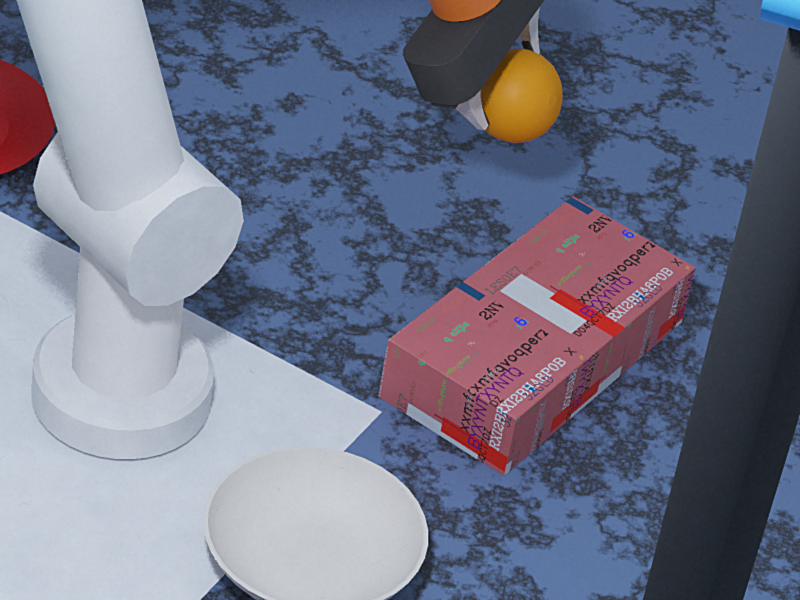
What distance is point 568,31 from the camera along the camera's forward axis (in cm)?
233.8

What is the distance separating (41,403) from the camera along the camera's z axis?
191.0 centimetres

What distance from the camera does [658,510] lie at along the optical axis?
1938 millimetres

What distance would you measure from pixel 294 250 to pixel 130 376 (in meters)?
0.24

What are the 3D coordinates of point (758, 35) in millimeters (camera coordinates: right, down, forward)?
(297, -219, 2368)

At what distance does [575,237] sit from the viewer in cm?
205.6

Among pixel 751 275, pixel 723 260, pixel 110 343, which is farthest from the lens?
pixel 723 260

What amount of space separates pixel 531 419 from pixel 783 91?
0.79 meters

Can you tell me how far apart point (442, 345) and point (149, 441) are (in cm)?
21.2

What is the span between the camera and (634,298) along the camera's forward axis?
6.608ft

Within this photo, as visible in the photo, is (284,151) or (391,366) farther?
(284,151)

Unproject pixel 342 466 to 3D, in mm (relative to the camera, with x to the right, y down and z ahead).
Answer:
(-38, 110, 1893)

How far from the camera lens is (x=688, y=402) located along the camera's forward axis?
2.02 metres

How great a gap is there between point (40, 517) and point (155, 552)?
79 mm

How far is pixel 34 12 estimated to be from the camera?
1.65 metres

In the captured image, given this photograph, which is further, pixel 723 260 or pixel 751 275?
pixel 723 260

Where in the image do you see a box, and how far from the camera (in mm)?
(535, 334), 1972 mm

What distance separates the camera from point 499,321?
77.86 inches
